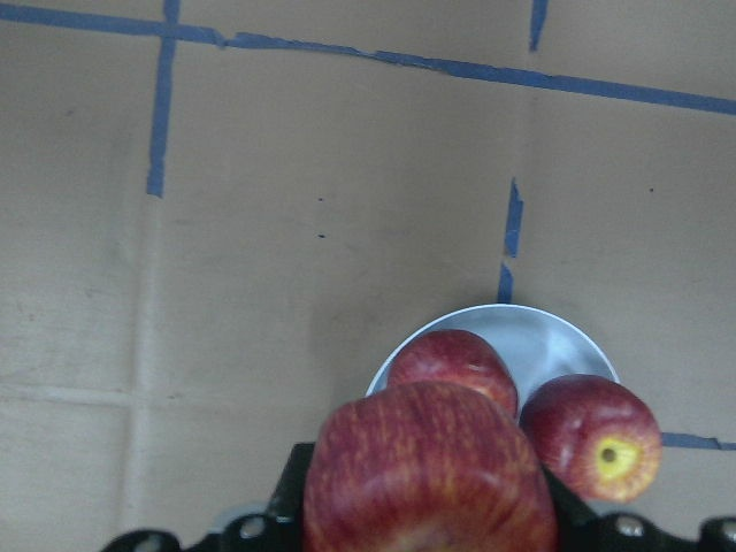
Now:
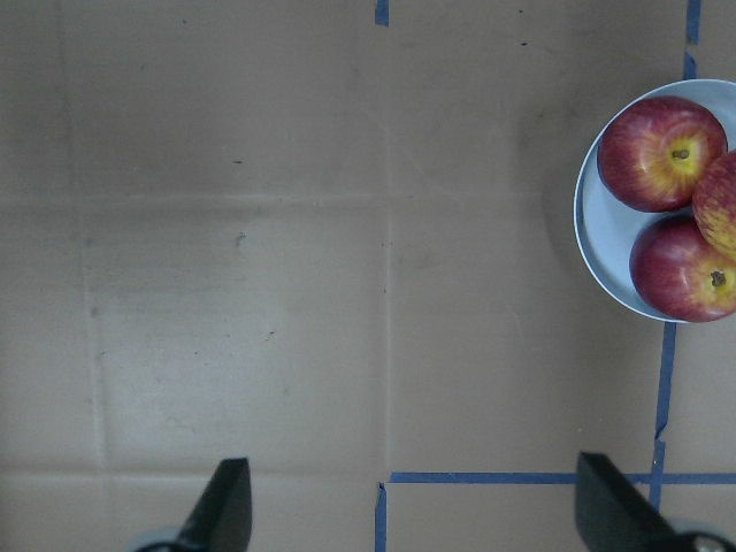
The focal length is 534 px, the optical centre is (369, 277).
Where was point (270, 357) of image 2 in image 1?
out of view
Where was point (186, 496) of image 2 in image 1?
out of view
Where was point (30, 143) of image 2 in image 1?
out of view
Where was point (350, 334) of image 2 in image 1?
out of view
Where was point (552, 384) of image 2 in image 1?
out of view
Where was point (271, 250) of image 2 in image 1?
out of view
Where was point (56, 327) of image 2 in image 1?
out of view
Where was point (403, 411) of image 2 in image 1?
out of view
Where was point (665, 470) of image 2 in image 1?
out of view
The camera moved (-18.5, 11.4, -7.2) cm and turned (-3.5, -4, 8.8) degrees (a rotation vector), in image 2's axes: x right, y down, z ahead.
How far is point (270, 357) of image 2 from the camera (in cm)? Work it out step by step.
In image 1: out of view, so can't triangulate
Depth ≈ 44.3 cm
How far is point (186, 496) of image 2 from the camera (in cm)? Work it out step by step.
In image 1: out of view, so can't triangulate
Depth ≈ 46.5 cm
